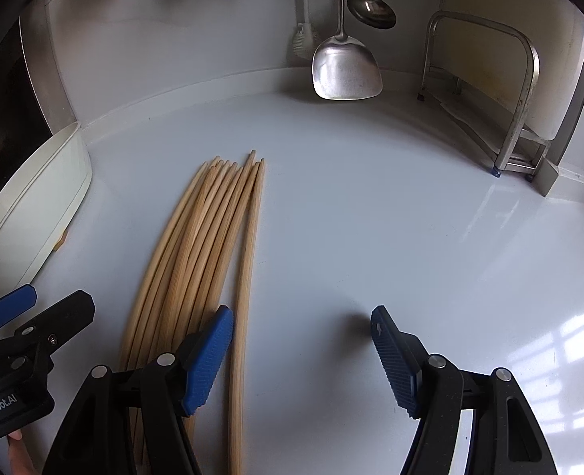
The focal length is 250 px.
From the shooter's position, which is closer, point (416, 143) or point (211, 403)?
point (211, 403)

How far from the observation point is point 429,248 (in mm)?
143

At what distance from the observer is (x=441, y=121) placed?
26.9cm

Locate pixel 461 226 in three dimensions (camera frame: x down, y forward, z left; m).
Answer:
(-0.011, 0.153, -0.126)

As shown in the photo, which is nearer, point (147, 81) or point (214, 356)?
point (214, 356)

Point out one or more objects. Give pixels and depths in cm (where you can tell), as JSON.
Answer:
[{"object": "metal spatula", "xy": [347, 68], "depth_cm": 25.7}, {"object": "ladle", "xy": [370, 8]}, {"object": "metal rack", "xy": [513, 96]}]

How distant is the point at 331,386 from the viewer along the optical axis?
9.9cm

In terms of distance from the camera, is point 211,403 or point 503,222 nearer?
point 211,403

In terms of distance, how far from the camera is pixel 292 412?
0.304 feet

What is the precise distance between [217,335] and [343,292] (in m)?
0.070

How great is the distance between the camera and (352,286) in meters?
0.132

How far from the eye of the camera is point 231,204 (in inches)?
6.79

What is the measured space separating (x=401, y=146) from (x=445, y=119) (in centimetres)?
14.3

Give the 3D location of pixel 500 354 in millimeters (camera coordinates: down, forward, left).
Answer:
(66, 92, -121)

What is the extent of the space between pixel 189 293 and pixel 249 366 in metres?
0.052

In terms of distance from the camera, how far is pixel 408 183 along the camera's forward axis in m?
0.185

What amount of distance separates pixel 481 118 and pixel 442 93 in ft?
0.278

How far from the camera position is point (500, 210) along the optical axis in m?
0.162
